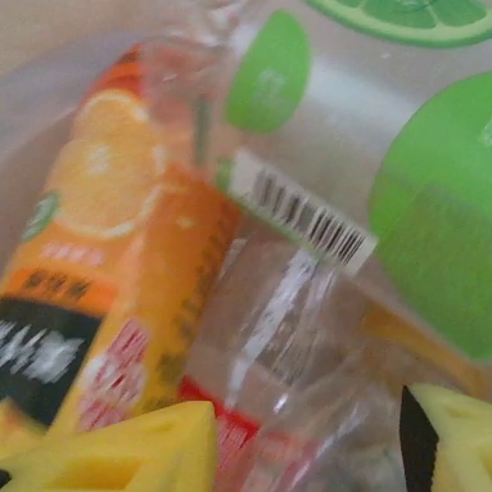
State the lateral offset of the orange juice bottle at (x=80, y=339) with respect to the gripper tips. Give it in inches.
Should be 2.1 in to the left.
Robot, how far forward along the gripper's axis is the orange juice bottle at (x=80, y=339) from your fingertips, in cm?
Around 2.2 cm to go.
